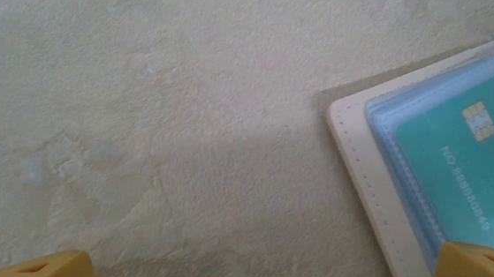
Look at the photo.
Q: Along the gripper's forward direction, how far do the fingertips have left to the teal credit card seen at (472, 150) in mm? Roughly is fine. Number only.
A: 22
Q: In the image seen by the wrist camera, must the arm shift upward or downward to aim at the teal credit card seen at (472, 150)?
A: up
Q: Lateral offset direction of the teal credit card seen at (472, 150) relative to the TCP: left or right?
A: right
